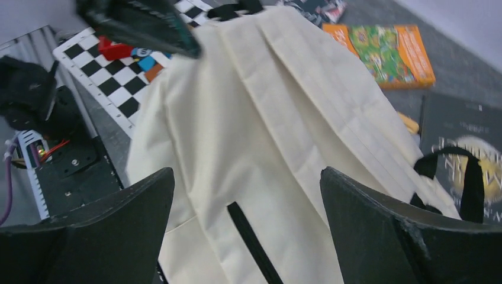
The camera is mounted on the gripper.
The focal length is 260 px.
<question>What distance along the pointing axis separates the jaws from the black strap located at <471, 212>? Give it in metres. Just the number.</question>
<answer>0.070</answer>
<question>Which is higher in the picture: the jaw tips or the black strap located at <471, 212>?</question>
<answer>the jaw tips</answer>
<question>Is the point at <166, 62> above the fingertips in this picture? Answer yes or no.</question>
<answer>yes</answer>
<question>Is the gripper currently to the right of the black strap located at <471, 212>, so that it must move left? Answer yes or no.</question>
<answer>no</answer>
